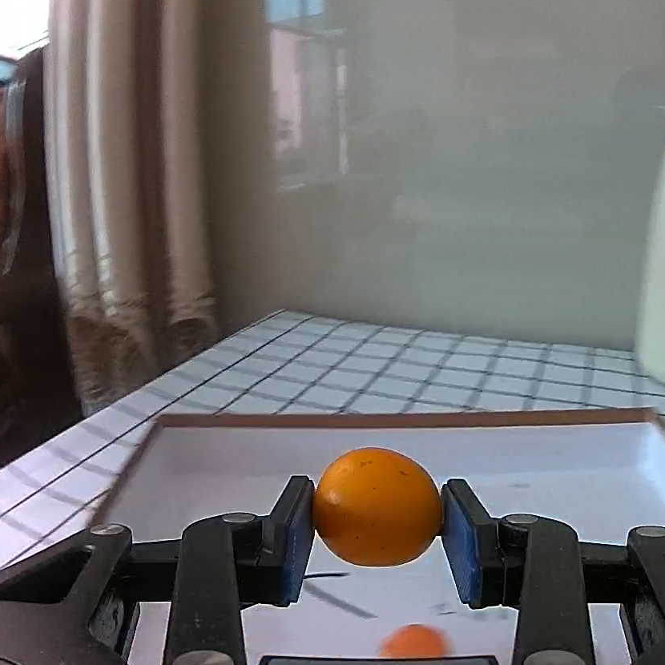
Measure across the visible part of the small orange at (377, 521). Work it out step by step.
Actual size ≈ 2.8 cm
Opposite edges: (377, 448), (377, 566)
Size in the image = 566 − 448 = 118 px
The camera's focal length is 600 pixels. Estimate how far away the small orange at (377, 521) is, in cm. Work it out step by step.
Depth = focal length × actual size ÷ size in the image = 600 × 2.8 ÷ 118 = 14.2 cm
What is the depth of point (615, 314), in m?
0.620
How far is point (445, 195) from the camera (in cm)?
65.3
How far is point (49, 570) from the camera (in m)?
0.079
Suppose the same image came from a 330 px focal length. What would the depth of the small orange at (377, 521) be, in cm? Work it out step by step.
Depth = focal length × actual size ÷ size in the image = 330 × 2.8 ÷ 118 = 7.8 cm
